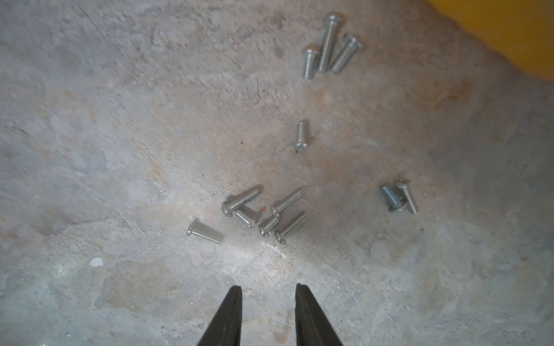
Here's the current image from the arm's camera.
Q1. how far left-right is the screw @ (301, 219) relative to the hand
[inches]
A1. right 0.8

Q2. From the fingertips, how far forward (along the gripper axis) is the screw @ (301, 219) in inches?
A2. 1.4

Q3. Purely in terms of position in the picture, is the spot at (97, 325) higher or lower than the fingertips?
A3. lower

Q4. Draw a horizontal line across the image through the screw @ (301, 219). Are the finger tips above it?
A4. no

